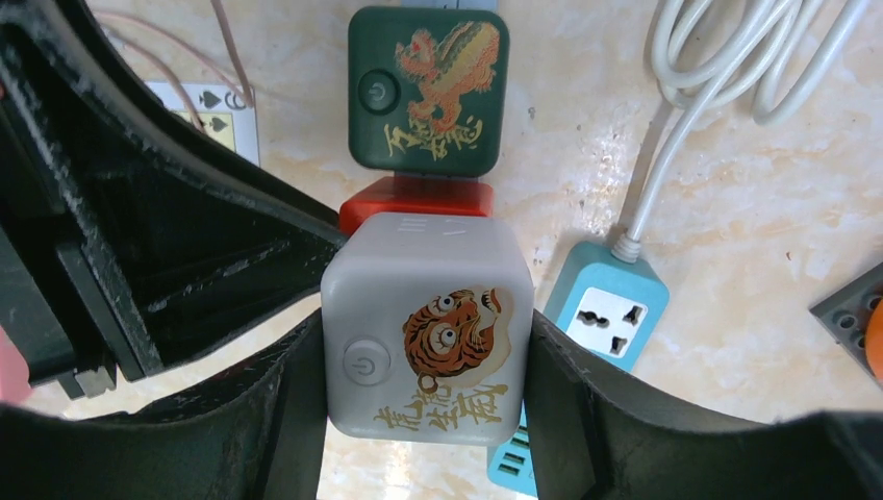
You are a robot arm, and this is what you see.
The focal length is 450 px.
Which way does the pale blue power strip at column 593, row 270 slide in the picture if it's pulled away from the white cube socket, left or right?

Right.

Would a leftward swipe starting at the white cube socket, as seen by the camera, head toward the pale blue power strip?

No.

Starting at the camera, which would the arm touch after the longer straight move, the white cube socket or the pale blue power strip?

The pale blue power strip.

